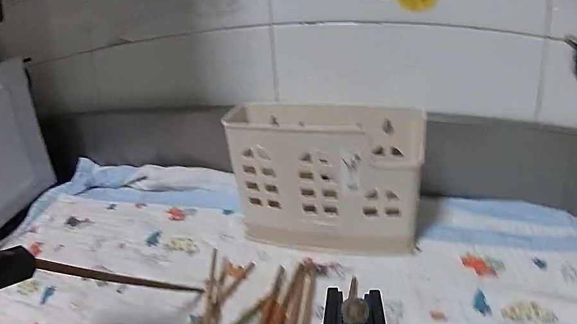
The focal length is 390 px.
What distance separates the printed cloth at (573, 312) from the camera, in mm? Its depth is about 322 millimeters.
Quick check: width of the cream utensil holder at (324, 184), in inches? Roughly 7.4 inches.
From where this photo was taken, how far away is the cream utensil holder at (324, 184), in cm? 37.5 centimeters from the camera.
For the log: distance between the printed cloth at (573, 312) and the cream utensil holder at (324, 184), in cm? Estimated: 27.3 centimeters.
